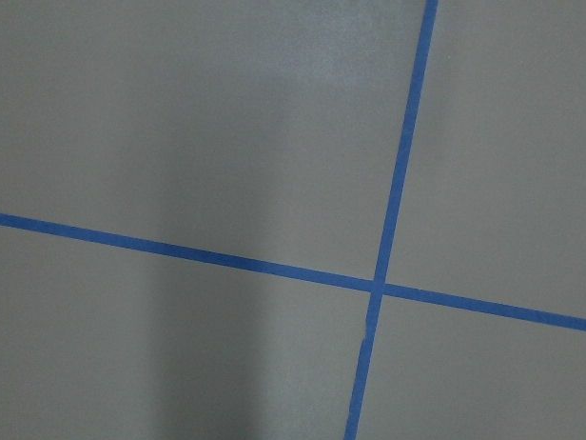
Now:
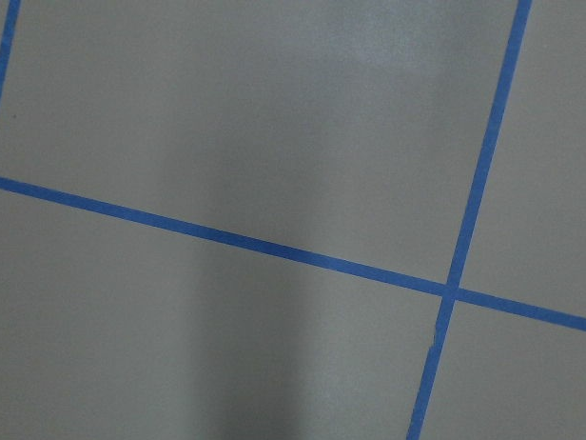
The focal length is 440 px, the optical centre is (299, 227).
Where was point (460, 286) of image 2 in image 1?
[386, 281]
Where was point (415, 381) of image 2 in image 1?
[350, 373]
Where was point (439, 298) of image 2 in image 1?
[368, 294]
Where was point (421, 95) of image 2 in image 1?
[340, 106]
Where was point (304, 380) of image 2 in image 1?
[246, 381]
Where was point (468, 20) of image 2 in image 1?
[379, 35]
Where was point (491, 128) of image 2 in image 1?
[405, 134]
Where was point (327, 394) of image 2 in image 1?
[269, 393]
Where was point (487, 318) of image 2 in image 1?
[413, 310]
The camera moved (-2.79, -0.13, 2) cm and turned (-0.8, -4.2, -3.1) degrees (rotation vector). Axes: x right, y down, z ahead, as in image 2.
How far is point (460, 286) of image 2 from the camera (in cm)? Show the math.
Match in image 1: (386, 281)
Lens distortion: small
Corrected for the turn = (386, 281) rotated by (0.8, 4.2, 3.1) degrees = (417, 281)
Parallax in x = 417 − 460 = -43 px
Pixels from centre = 417 − 299 = 118 px
Depth = (focal length × move right − pixels from centre × move ahead) / parallax = (440 × (-2.79) − 118 × 2) / (-43) = (-1227.6 − 236) / (-43) = -1463.6 / (-43) = 34.0 cm
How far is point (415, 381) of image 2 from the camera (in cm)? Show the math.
Match in image 1: (350, 373)
Lens distortion: small
Corrected for the turn = (350, 373) rotated by (0.8, 4.2, 3.1) degrees = (375, 371)
Parallax in x = 375 − 415 = -40 px
Pixels from centre = 375 − 299 = 76 px
Depth = (focal length × move right − pixels from centre × move ahead) / parallax = (440 × (-2.79) − 76 × 2) / (-40) = (-1227.6 − 152) / (-40) = -1379.6 / (-40) = 34.5 cm
